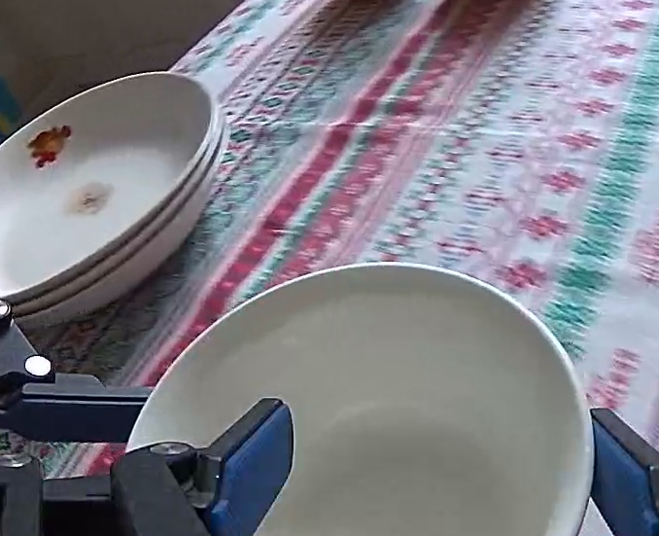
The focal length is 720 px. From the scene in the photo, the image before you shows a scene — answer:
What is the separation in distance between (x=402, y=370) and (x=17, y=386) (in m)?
0.105

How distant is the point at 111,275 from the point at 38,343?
2.94 inches

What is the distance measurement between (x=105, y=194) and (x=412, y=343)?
276 millimetres

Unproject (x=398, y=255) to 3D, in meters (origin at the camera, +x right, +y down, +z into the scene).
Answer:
(0.029, -0.005, 0.302)

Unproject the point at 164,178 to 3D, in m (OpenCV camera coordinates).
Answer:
(-0.091, -0.048, 0.391)

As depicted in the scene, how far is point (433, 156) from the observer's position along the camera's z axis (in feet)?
1.123

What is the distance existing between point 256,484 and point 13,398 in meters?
0.097

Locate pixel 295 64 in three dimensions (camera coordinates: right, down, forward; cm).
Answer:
(-2.4, -13.2, 46.1)

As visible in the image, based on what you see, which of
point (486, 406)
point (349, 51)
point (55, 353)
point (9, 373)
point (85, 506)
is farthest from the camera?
point (349, 51)

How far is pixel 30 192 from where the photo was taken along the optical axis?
0.423 metres

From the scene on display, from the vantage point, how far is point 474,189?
1.037 feet

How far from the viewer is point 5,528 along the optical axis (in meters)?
0.075

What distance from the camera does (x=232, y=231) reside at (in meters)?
0.354

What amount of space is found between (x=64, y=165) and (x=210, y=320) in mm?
182

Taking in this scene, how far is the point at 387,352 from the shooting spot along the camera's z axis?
0.175 meters

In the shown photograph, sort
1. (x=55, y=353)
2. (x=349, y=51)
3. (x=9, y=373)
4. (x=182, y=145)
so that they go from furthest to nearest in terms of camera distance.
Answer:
(x=349, y=51) > (x=182, y=145) > (x=55, y=353) > (x=9, y=373)

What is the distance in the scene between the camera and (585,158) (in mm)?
305

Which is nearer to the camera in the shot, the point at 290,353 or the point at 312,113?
the point at 290,353

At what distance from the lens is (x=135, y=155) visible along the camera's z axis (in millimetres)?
416

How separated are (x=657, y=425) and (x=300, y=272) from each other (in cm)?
16.6

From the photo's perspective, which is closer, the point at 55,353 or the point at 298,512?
the point at 298,512

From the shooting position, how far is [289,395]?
17.7 centimetres

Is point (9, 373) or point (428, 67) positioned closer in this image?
point (9, 373)
